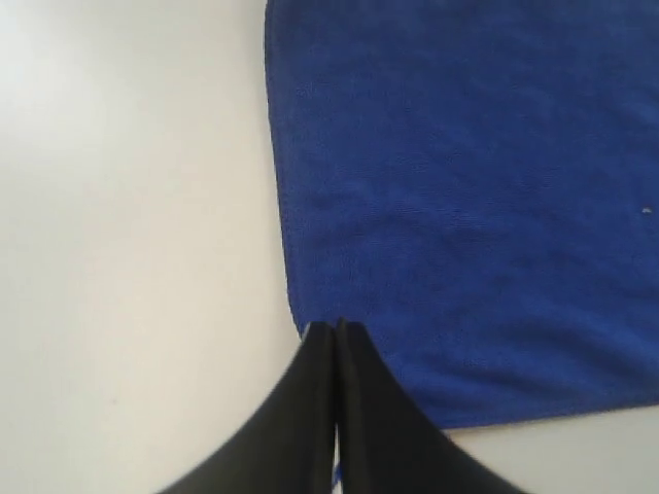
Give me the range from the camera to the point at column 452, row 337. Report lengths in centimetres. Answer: 25.8 centimetres.
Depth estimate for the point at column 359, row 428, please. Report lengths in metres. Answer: 0.075 metres.
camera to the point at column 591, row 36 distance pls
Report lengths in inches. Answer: 12.1 inches.
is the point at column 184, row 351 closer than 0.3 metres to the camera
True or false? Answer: True.
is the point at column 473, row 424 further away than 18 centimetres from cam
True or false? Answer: True.
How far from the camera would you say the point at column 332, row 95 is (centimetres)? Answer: 29.3 centimetres.
